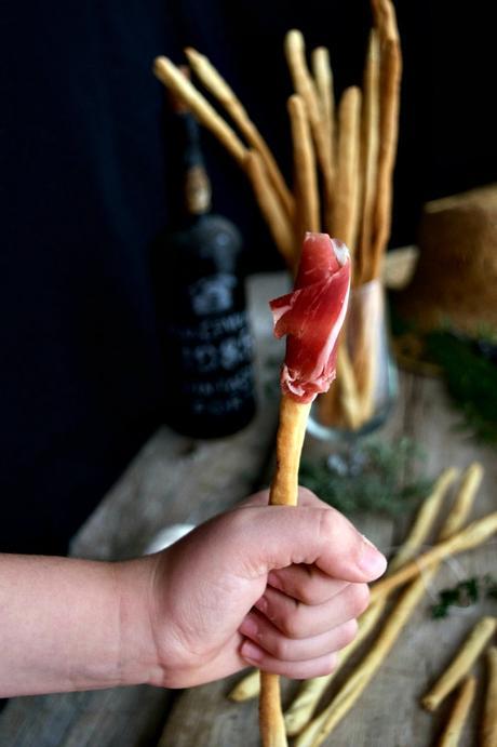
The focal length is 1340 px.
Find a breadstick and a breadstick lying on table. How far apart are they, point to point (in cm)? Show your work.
Breadstick: pixel (386, 136), depth ≈ 94.5 cm
Breadstick lying on table: pixel (373, 610), depth ≈ 87.8 cm
Offset across the image ≈ 32.2 cm
Depth offset = 94.5 - 87.8 = 6.7 cm
Straight-line distance = √(offset across the image² + depth offset²) = √(32.2² + 6.7²) = 32.9 cm
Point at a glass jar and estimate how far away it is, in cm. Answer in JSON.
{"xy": [359, 372], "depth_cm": 102.8}
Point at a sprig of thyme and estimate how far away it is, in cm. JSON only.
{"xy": [366, 477], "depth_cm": 101.0}
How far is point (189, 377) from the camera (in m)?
1.064
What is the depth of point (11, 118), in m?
1.008
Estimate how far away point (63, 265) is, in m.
1.080
